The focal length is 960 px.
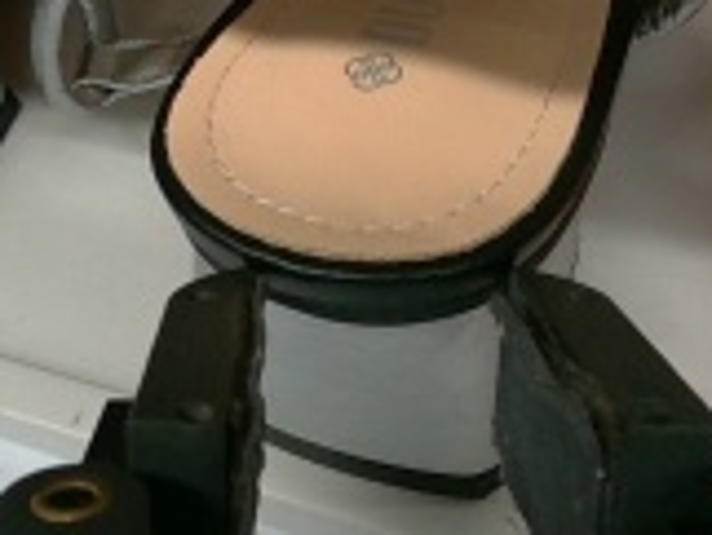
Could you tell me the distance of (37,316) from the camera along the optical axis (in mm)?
162

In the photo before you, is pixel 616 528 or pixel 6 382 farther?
pixel 6 382

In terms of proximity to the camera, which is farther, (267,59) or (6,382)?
(6,382)

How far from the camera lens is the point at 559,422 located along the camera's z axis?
78 millimetres

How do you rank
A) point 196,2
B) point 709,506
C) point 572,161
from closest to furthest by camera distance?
point 709,506
point 572,161
point 196,2

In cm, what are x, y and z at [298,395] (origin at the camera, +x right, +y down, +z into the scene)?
(-0.7, 1.5, 11.4)

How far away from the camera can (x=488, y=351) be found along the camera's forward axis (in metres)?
0.100

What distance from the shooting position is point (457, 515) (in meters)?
0.139

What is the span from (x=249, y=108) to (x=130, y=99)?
99 millimetres

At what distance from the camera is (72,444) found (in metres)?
0.149

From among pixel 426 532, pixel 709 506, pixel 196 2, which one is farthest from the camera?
pixel 196 2

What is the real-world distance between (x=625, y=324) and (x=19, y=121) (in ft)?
0.465

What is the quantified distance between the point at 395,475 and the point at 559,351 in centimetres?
6.4

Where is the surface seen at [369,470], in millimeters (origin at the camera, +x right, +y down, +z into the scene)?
(2, 29, 138)

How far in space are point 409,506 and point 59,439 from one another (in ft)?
0.184

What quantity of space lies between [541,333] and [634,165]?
0.103m

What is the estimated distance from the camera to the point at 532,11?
4.35 inches

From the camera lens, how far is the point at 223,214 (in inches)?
3.56

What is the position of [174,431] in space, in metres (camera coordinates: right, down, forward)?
(-0.013, 0.011, 0.067)

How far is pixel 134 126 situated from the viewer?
7.32 inches

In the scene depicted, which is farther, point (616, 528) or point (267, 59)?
point (267, 59)

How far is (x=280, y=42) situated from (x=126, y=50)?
6.9 cm

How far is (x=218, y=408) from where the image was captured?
0.068 metres
